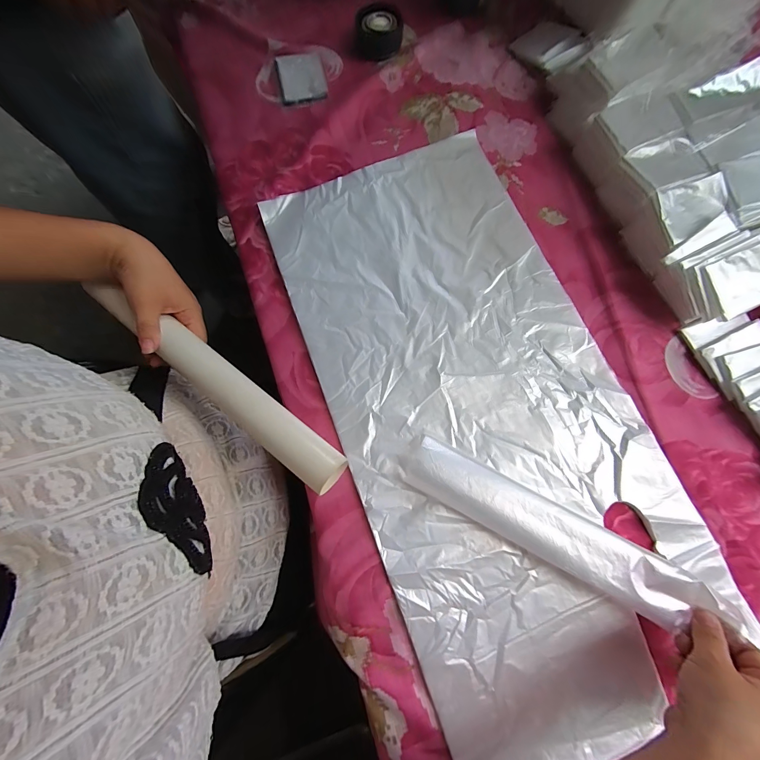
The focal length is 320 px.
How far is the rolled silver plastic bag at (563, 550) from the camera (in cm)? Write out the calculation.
Edges: (410, 450), (750, 642)
Real span ~ 36.7 cm
Apparent span = sqrt((750 - 410)**2 + (642 - 450)**2) = 390 px
Distance from the camera = focal length * real span / apparent span = 320 * 36.7 / 390 = 30.1 cm
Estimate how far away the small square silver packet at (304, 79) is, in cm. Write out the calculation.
Edges: (296, 53), (306, 103)
Real span ~ 7.1 cm
Apparent span = sqrt((306 - 296)**2 + (103 - 53)**2) = 51 px
Distance from the camera = focal length * real span / apparent span = 320 * 7.1 / 51 = 44.5 cm
